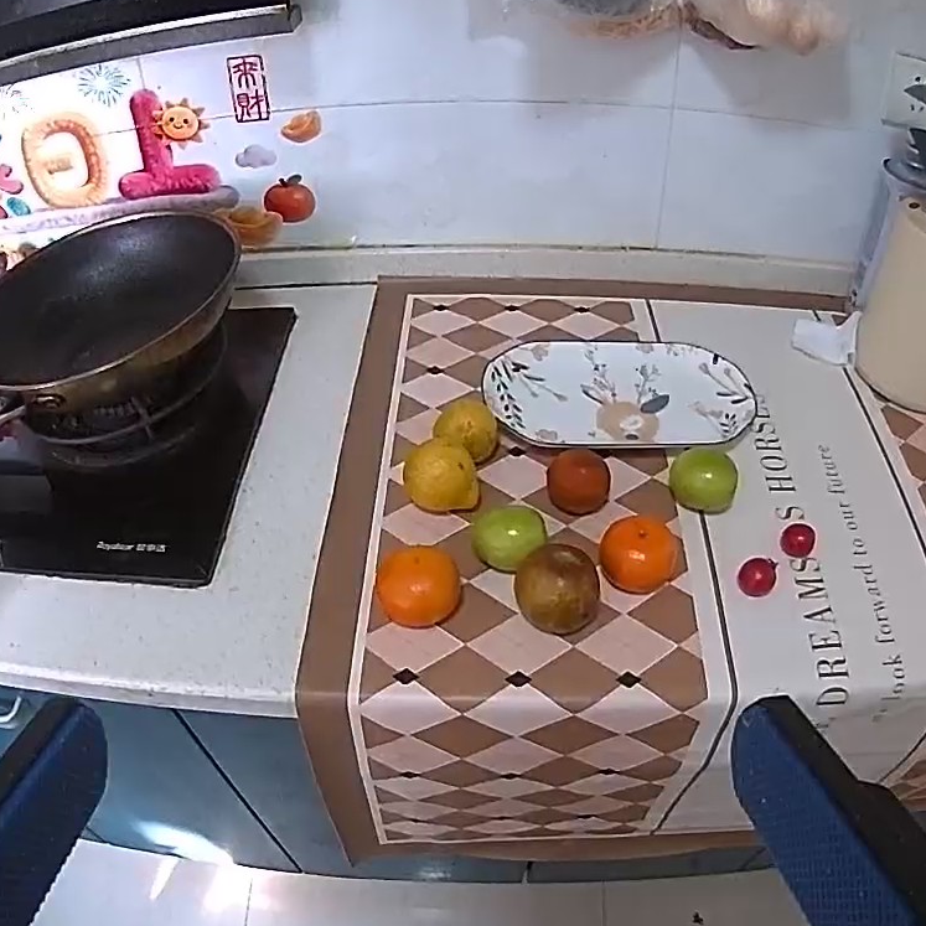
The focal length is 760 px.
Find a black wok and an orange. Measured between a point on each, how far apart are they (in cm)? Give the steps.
Black wok: at (104, 310), depth ≈ 79.7 cm
Orange: at (414, 579), depth ≈ 57.3 cm
Difference in the image plane ≈ 44.1 cm
Depth difference = 79.7 − 57.3 = 22.4 cm
Straight-line distance = √(difference in the image plane² + depth difference²) = √(44.1² + 22.4²) = 49.5 cm
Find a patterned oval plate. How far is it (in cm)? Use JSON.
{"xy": [567, 394], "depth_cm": 75.9}
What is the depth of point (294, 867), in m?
1.061
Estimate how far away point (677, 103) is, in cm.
74.1
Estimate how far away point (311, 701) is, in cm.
55.1
